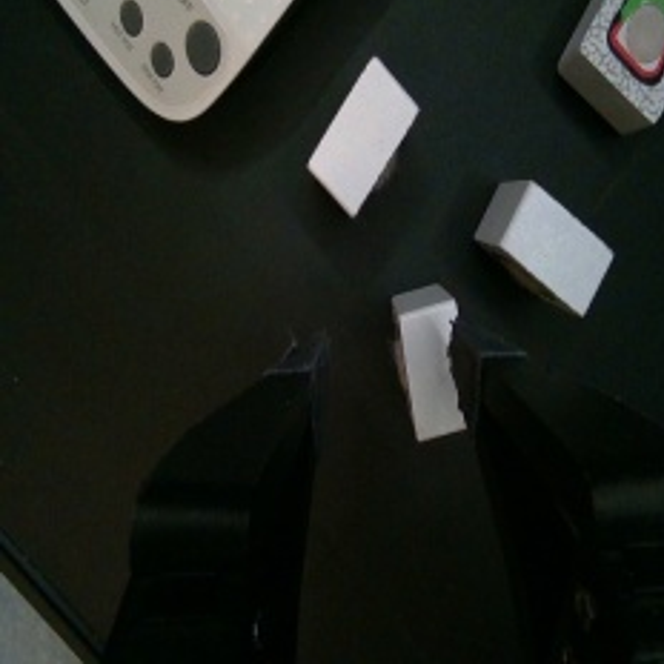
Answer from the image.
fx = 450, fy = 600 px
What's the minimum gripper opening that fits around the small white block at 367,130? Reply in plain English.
The span of the small white block at 367,130 from edge to edge is 24 millimetres.
